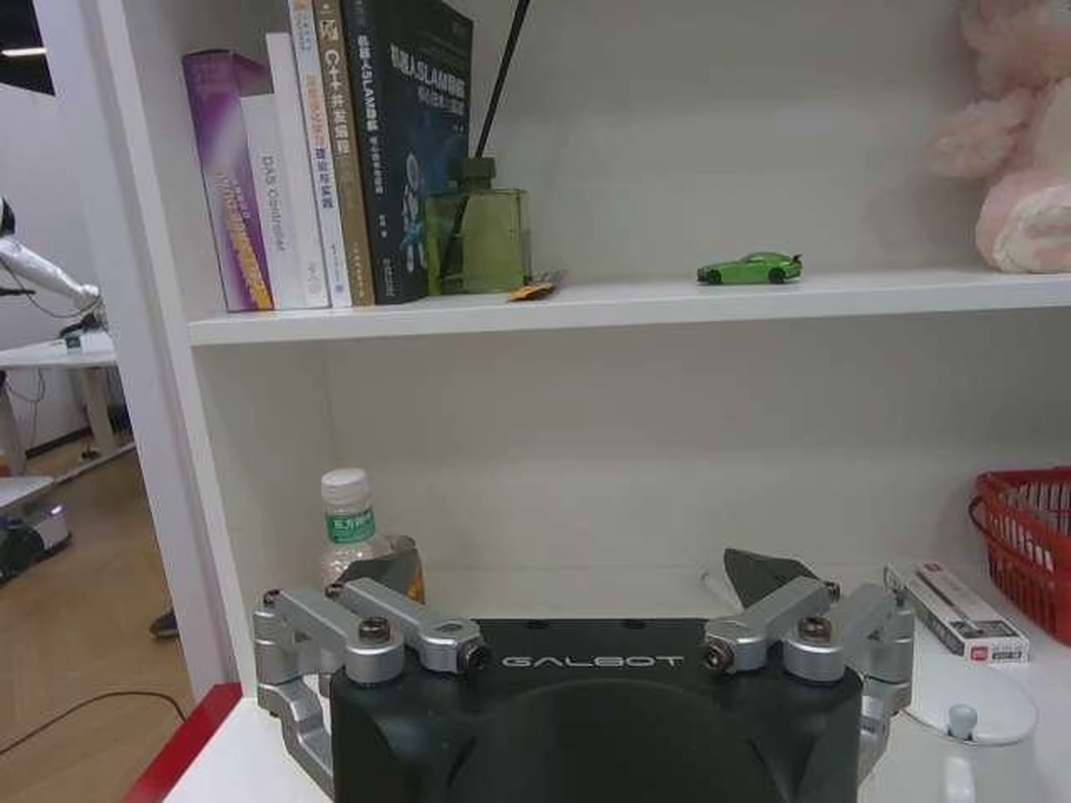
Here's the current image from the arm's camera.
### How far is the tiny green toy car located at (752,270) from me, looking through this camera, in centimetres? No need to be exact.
52 centimetres.

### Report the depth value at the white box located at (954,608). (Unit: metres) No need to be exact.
0.63 metres.

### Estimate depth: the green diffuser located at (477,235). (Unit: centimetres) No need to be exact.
58 centimetres.

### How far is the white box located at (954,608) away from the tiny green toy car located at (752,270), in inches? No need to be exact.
16 inches.

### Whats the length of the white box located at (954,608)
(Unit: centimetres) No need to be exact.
14 centimetres.

